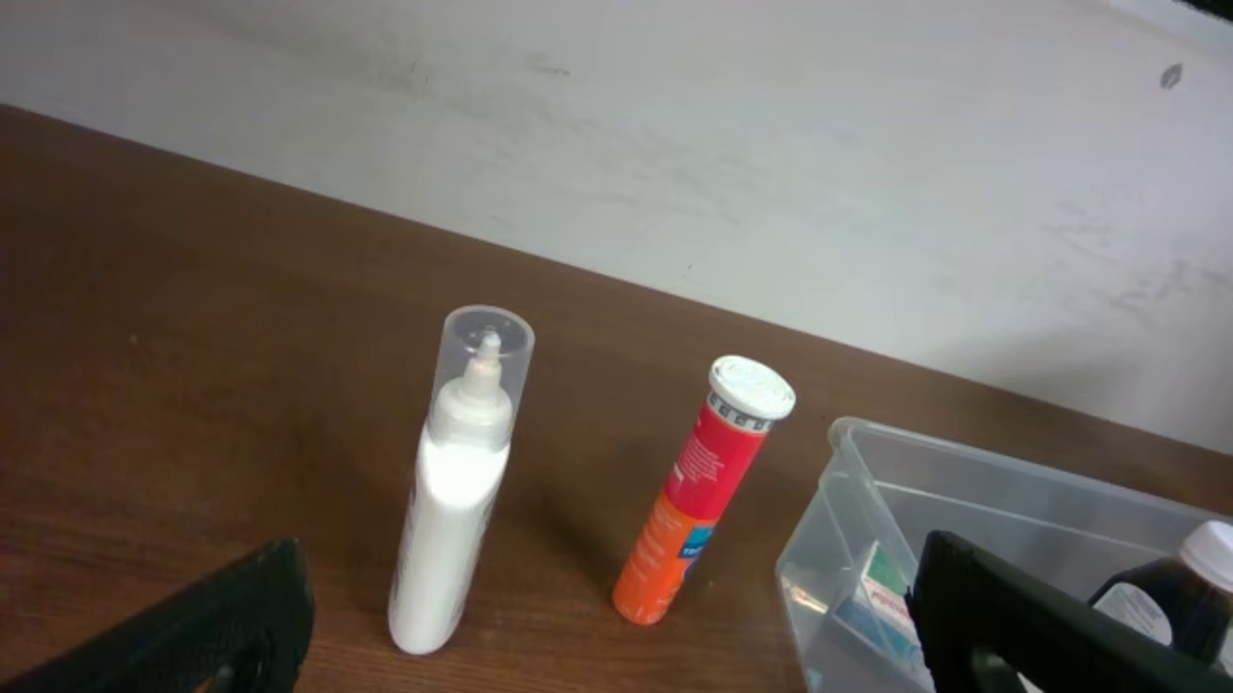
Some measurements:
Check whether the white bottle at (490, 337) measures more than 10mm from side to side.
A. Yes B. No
A.
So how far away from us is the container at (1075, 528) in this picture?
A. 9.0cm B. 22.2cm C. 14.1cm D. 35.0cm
D.
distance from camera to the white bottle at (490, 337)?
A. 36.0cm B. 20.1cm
B.
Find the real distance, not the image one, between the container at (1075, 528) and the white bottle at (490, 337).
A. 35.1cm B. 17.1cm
A.
